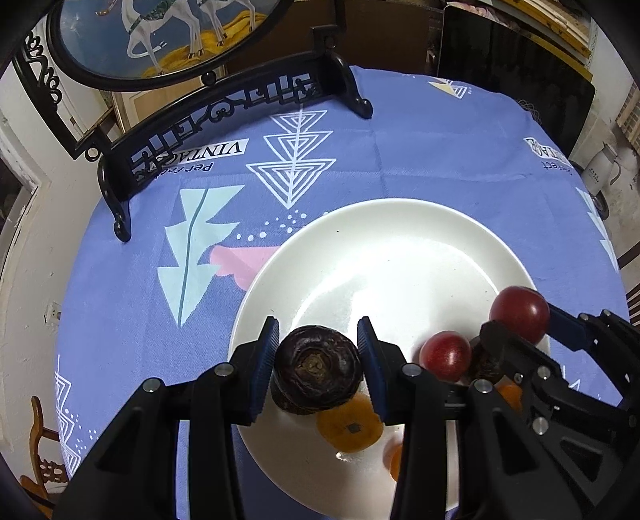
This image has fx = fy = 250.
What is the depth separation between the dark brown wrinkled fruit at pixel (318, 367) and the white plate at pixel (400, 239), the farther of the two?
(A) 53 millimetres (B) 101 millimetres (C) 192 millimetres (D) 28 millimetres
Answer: (B)
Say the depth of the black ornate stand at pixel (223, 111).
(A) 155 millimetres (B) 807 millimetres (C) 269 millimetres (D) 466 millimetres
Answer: (C)
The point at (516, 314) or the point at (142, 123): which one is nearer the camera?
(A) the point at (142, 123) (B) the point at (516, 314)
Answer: (B)
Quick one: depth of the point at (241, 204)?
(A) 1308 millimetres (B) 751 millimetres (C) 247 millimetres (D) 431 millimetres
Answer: (C)
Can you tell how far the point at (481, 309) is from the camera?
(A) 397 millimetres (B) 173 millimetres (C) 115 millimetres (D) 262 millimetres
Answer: (B)
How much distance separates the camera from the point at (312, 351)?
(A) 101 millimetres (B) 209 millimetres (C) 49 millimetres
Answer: (A)
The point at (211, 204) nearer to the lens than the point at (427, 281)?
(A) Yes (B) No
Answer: (B)
